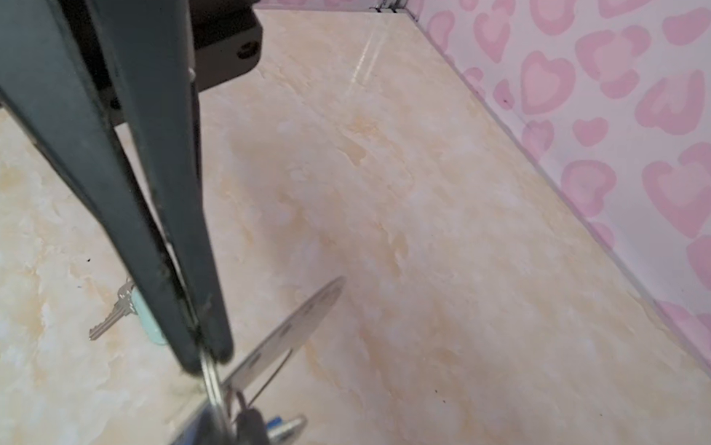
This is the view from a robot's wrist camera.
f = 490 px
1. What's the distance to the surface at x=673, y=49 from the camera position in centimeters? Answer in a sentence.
Seen from the camera, the surface at x=673, y=49 lies at a depth of 54.7 cm.
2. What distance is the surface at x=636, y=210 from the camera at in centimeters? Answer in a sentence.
The surface at x=636, y=210 appears at a camera distance of 60.0 cm.
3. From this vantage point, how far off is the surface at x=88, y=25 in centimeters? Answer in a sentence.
The surface at x=88, y=25 sits 8.3 cm from the camera.
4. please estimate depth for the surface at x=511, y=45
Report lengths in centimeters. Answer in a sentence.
The depth of the surface at x=511, y=45 is 68.6 cm.
